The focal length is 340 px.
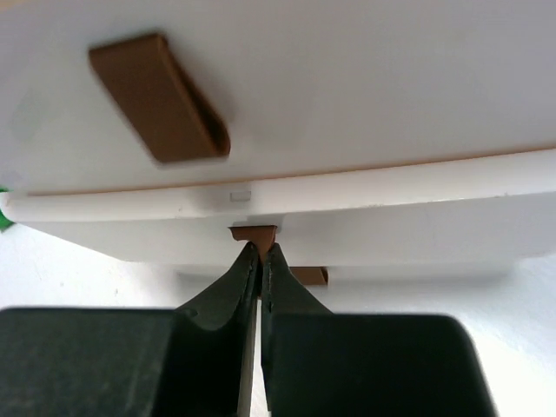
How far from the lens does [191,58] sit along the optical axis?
77mm

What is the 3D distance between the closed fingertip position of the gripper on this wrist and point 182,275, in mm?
167

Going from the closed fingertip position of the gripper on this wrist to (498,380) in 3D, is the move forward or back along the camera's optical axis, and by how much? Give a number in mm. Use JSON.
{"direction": "forward", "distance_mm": 49}

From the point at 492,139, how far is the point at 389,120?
0.030m

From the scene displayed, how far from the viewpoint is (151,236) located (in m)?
0.154

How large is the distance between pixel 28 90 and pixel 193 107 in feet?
0.158

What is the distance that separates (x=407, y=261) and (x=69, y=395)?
158 millimetres

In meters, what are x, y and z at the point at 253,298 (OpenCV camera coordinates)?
(-0.007, 0.022, 0.089)

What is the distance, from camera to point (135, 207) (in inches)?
5.33

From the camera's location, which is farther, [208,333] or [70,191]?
[70,191]

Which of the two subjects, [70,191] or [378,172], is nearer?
[378,172]

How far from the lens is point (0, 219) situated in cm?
38.9

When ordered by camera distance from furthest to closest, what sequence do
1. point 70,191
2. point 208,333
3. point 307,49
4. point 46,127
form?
1. point 70,191
2. point 46,127
3. point 307,49
4. point 208,333

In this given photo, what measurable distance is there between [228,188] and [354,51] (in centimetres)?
6.8

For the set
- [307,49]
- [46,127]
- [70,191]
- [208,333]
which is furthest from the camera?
[70,191]

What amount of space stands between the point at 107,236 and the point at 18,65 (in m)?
0.094

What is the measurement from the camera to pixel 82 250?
342 millimetres

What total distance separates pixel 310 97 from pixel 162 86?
1.40 inches

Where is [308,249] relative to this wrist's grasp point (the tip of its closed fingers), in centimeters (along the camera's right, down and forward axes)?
(2.0, 0.0, 0.8)

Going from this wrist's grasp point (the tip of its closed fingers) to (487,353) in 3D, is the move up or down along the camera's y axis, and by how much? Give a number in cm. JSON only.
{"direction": "down", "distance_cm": 6.8}

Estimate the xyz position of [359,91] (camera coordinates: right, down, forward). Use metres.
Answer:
(0.020, -0.030, 0.082)

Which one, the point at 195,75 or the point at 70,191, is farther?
the point at 70,191

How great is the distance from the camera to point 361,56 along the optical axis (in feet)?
0.241

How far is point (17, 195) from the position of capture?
0.501ft

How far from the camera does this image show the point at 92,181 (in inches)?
5.25

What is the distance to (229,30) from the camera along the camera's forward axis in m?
0.070

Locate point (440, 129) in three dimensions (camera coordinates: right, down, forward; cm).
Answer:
(4.4, -2.3, 9.1)
